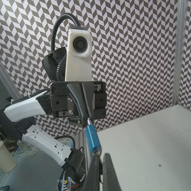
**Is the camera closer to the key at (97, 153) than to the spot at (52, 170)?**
yes

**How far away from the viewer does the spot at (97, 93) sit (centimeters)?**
21.2

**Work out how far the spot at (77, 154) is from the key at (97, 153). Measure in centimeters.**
40.6

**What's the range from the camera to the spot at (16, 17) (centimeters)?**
50.9

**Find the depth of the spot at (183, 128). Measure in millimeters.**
580

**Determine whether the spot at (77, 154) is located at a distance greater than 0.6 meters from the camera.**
no

